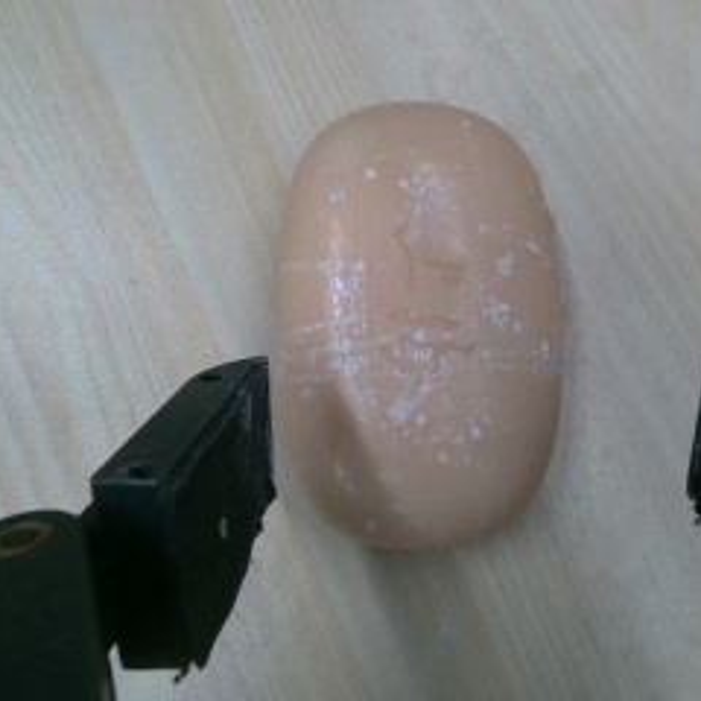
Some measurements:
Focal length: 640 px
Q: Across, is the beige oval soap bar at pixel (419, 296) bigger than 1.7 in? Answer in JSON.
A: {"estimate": true}
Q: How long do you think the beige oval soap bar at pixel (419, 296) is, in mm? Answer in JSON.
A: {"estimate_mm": 89}
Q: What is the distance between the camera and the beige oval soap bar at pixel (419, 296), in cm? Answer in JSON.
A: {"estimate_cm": 12}
